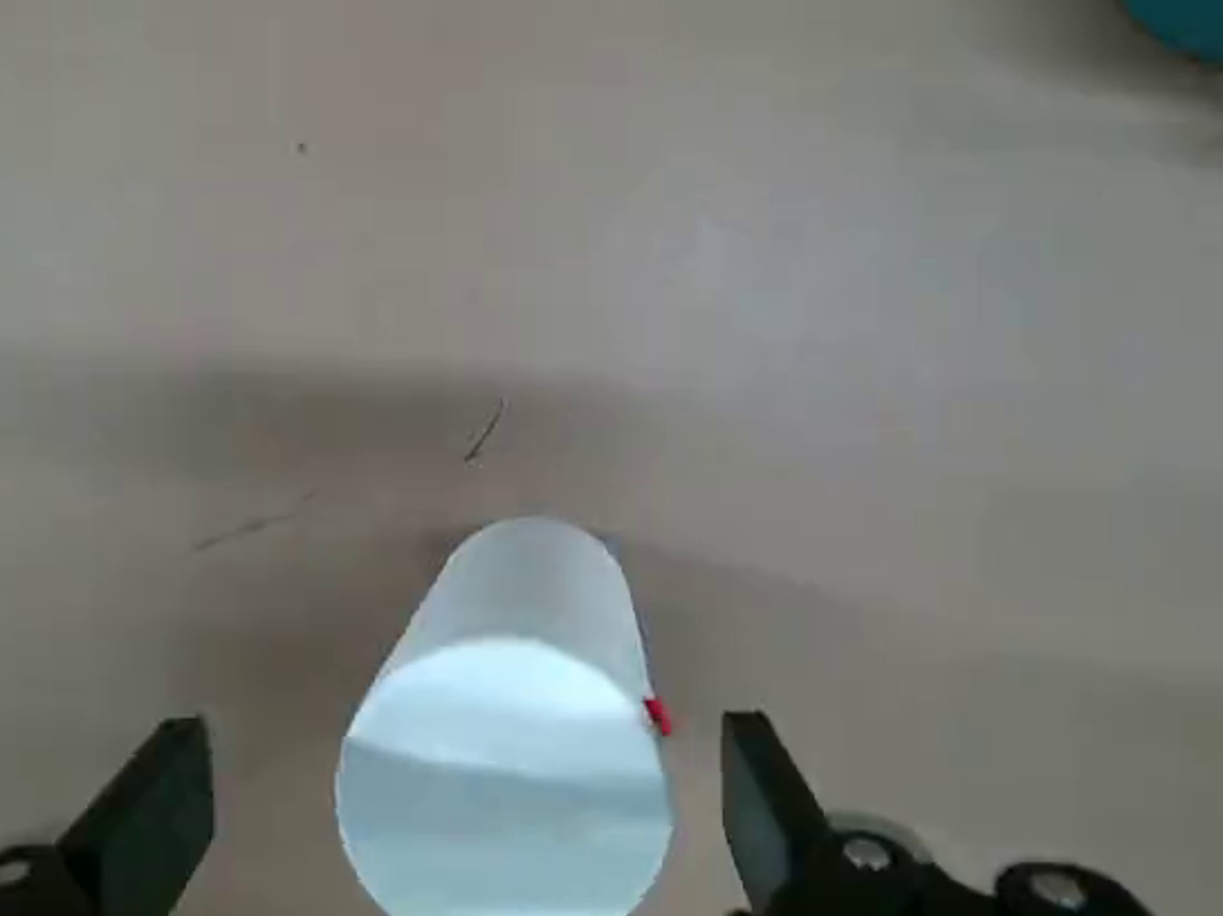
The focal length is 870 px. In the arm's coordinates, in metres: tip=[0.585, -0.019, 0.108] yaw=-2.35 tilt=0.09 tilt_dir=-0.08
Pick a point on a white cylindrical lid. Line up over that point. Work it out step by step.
White cylindrical lid: at (515, 771)
Where the gripper would land: (473, 721)
Gap right in the image ≈ 0.008 m
Gap up in the image ≈ -0.003 m
Image right, in the arm's axes = (cos(yaw), sin(yaw)) = (cos(-2.35), sin(-2.35)) = (-0.703, -0.711)
Image up, in the arm's axes = (-sin(yaw), cos(yaw)) = (0.711, -0.703)
Move = gap right × image right + gap up × image up = 0.008 × (-0.703, -0.711) + (-0.003) × (0.711, -0.703) = (-0.008, -0.004) m
Goal = tip + move = (0.585, -0.019) + (-0.008, -0.004) = (0.577, -0.023) m
Distance to move = √((-0.008)² + (-0.004)²) = 0.009 m
Lined up to begin with (within 0.02 m)? 0.009 < 0.02, so yes
